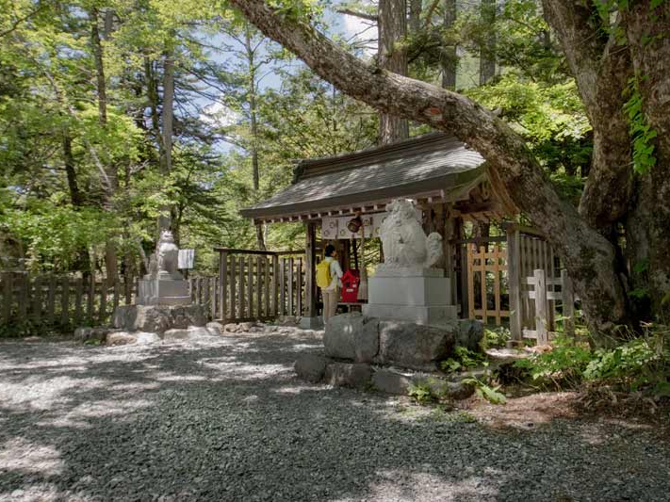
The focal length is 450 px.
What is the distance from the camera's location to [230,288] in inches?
428

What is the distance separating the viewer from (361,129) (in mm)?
15419

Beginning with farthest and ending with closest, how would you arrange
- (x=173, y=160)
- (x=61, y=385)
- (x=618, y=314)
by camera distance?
(x=173, y=160) > (x=61, y=385) > (x=618, y=314)

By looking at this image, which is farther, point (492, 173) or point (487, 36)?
point (487, 36)

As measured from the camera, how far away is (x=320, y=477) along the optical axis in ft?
8.56

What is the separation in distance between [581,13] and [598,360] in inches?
147

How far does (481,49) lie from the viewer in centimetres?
1175

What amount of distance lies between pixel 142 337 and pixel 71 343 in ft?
5.04

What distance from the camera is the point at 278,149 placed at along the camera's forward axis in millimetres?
15359

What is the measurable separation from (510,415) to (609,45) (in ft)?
12.3

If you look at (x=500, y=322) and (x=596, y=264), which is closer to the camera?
(x=596, y=264)

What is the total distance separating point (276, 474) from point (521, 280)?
513 centimetres

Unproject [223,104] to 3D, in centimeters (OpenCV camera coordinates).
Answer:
(-453, -599, 1830)

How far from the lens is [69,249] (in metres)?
11.9

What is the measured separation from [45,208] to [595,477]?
1162 cm

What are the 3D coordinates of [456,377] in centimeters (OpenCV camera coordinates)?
(120, 124, 440)

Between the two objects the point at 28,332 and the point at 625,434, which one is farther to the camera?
the point at 28,332

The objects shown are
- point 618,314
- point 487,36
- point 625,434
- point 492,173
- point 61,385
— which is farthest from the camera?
point 487,36

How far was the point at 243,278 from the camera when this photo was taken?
36.4ft

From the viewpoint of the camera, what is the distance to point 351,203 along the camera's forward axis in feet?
29.0

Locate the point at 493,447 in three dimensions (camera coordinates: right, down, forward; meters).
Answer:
(1.08, 1.34, 3.03)

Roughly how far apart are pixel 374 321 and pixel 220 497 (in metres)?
3.00

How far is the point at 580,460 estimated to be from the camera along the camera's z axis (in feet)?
9.15
